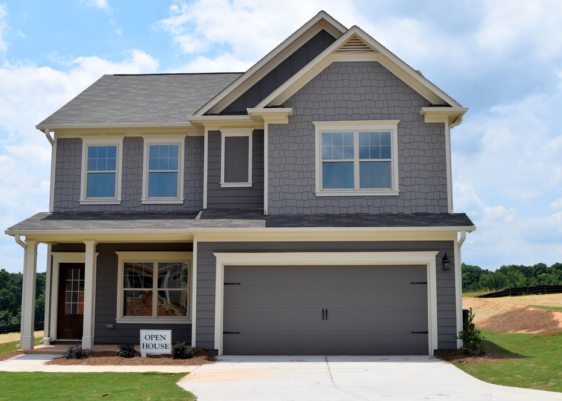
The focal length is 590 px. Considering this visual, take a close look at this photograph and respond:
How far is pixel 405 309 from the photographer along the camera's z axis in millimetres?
13960

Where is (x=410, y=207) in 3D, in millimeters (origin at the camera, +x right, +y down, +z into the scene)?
(3231, 180, 14594)

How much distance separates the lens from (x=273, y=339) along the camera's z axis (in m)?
14.0

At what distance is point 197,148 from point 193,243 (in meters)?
2.86

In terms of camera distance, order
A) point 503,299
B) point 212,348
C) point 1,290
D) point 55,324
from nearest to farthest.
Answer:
point 212,348 → point 55,324 → point 503,299 → point 1,290

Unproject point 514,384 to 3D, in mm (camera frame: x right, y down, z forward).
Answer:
(3957, 3117, 9913)

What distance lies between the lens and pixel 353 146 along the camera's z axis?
14899mm

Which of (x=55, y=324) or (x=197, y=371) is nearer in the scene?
(x=197, y=371)

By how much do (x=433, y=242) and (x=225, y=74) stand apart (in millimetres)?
9996

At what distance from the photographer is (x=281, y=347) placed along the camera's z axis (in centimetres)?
1397

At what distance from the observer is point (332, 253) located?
14.0 meters

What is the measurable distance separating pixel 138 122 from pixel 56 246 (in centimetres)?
433

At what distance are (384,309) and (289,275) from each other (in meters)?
2.41

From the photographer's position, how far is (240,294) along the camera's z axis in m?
14.1

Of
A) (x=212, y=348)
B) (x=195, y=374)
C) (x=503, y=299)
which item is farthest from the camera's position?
(x=503, y=299)

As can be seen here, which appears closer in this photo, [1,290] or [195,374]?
[195,374]

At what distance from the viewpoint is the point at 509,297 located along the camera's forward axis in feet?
97.5

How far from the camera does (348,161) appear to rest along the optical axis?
14.8m

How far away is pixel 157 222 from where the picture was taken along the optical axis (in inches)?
595

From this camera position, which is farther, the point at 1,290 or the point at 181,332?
the point at 1,290

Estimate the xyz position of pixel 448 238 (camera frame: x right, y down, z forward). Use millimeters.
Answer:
(3966, 897, 13859)

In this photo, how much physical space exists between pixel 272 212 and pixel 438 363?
5.28 meters

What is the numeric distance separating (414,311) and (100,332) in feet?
28.2
